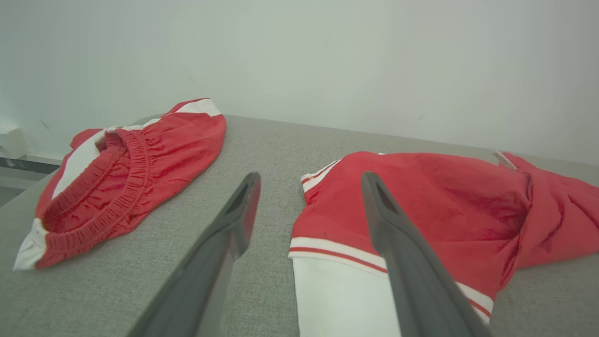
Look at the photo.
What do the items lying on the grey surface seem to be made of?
They seem to be made of soft fabric.
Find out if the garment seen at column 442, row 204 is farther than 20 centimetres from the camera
Yes.
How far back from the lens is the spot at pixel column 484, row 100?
Around 58.2 centimetres.
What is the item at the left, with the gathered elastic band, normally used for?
It looks like a piece of clothing, which is normally used for wearing.
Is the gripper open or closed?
It is open.
